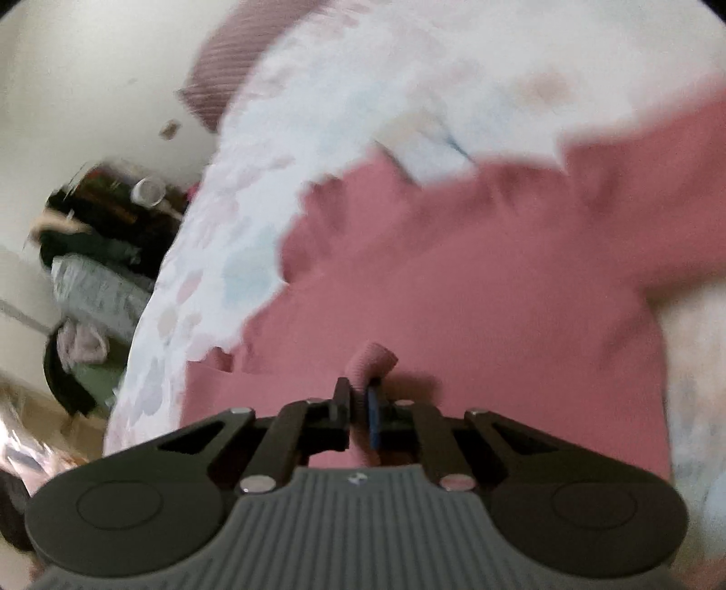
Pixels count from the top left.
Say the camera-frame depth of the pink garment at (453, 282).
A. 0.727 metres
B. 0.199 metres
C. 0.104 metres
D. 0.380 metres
B. 0.199 metres

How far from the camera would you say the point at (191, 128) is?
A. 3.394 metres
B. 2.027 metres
B. 2.027 metres

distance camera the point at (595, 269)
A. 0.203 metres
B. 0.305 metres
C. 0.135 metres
C. 0.135 metres

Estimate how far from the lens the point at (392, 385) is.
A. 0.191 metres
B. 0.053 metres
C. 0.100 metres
A. 0.191 metres

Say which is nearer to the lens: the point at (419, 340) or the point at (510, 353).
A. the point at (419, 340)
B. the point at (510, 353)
B. the point at (510, 353)

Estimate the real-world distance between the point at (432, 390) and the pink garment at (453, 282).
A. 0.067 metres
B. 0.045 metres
A. 0.067 metres

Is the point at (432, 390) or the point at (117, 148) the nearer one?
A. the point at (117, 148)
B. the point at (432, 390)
B. the point at (432, 390)

